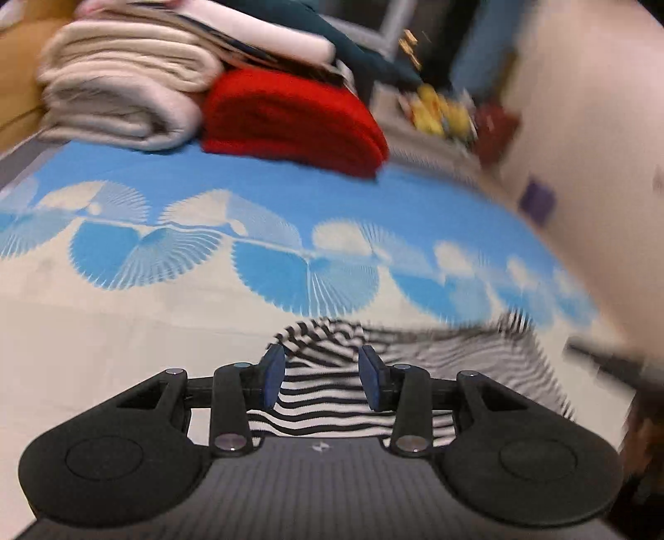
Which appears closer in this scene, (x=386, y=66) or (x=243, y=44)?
(x=243, y=44)

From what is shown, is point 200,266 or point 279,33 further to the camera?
point 279,33

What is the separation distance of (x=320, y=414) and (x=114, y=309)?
0.294m

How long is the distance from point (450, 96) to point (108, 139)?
2.037 metres

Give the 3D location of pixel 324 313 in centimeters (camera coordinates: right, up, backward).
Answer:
(0.0, -5.3, -47.3)

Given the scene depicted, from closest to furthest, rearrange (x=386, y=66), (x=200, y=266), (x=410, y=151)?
(x=200, y=266)
(x=386, y=66)
(x=410, y=151)

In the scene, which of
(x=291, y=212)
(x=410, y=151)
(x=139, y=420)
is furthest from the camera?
(x=410, y=151)

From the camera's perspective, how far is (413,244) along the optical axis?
747 millimetres

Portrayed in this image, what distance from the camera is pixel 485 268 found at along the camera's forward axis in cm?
78.7

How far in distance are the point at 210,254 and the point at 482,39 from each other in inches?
91.05

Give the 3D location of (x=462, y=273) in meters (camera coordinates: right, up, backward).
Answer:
(0.341, 0.014, -0.716)

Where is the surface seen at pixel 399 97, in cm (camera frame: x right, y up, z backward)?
(54.8, 131.6, -193.4)

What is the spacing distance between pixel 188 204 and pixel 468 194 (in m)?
1.251

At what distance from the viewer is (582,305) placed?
2.869ft

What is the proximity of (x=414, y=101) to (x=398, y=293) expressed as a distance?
146.0 cm

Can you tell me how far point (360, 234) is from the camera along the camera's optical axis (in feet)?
2.266

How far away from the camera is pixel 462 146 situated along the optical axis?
152.4 centimetres

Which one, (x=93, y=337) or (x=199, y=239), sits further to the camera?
(x=199, y=239)

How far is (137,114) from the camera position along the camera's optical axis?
0.635m

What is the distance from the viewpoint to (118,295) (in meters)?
0.358

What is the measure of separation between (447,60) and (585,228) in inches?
61.19

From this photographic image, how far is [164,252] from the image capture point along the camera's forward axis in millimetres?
450

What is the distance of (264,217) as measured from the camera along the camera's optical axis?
0.618 meters
